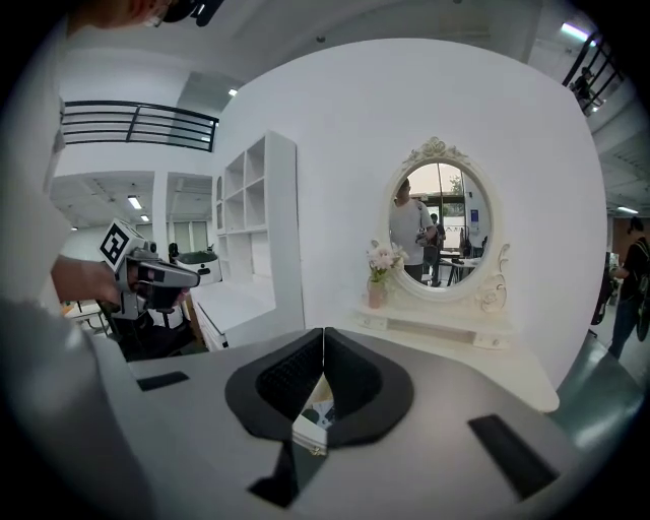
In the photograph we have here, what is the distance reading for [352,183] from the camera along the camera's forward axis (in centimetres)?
77.3

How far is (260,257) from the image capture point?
140.4 centimetres

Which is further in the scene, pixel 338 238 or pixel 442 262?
pixel 338 238

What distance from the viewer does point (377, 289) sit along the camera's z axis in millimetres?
674

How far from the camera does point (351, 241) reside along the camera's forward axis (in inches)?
32.81

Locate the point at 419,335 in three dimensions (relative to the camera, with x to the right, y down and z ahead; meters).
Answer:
(0.411, 0.345, 0.570)

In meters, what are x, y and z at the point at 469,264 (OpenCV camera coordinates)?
(0.619, 0.034, 0.520)

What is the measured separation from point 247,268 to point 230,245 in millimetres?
295

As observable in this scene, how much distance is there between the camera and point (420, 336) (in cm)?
56.3

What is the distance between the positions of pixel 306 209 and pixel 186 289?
862mm

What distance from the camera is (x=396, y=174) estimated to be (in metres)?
0.61

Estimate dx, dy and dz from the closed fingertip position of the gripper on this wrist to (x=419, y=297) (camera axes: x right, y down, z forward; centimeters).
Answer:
(43.5, 13.1, 52.0)

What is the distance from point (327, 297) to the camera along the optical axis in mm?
992

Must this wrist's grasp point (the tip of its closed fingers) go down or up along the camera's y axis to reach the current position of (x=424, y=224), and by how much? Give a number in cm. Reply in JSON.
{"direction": "up", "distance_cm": 19.5}

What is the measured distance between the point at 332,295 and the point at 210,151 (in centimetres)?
320.1

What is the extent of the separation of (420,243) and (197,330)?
218.7 cm

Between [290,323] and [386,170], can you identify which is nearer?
[386,170]

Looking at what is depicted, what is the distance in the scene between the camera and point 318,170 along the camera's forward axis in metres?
0.89

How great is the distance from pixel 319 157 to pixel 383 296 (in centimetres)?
88.1

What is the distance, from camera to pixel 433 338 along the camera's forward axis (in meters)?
0.54

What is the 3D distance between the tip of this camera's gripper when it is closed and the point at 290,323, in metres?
1.06

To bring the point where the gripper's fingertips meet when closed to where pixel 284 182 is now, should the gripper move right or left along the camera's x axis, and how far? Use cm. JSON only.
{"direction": "left", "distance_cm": 25.7}

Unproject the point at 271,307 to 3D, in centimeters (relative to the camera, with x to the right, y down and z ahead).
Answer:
(-34.8, 32.5, 93.7)

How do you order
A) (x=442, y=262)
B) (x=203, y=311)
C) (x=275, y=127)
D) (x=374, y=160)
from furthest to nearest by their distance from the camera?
(x=275, y=127), (x=203, y=311), (x=374, y=160), (x=442, y=262)

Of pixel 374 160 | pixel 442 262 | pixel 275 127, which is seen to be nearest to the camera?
pixel 442 262

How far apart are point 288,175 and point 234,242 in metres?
0.82

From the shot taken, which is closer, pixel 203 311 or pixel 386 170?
pixel 386 170
